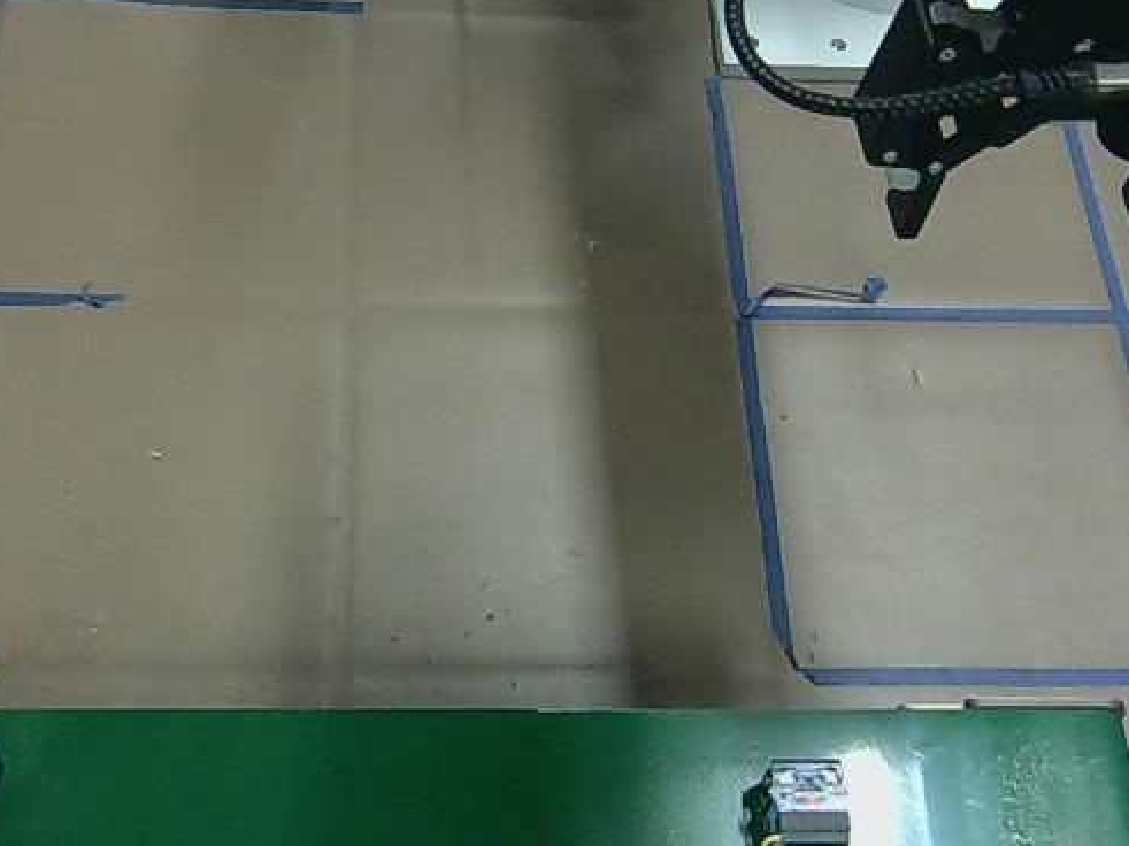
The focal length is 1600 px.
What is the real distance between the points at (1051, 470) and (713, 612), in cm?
22.9
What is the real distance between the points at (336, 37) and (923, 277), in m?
0.418
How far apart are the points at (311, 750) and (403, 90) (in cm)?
48.0
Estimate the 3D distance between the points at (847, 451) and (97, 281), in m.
0.461
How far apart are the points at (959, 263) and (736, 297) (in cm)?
15.2
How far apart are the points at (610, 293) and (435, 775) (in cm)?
35.3
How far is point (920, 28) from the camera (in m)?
0.512
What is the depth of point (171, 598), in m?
0.873
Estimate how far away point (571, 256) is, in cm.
100.0
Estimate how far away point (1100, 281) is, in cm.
100.9
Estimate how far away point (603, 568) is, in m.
0.895
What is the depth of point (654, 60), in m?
1.085
